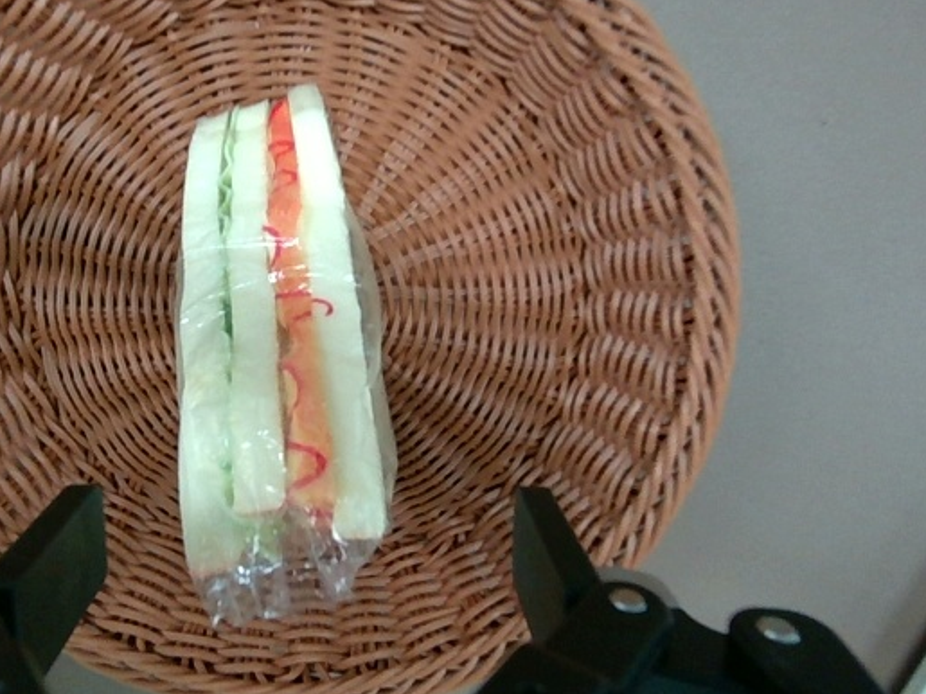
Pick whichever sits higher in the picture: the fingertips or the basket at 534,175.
the basket at 534,175
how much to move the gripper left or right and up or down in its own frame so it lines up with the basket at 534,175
right: 0.076 m, up: 0.073 m
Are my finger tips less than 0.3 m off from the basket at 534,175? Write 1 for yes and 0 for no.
1
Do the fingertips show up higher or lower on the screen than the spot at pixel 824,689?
higher
